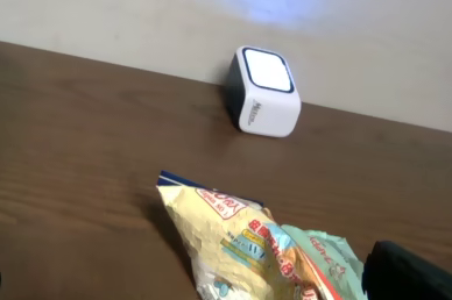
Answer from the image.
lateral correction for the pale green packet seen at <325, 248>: right
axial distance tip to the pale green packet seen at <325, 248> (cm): 14.3
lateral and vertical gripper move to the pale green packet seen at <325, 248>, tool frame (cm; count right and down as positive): (11.0, 13.2)
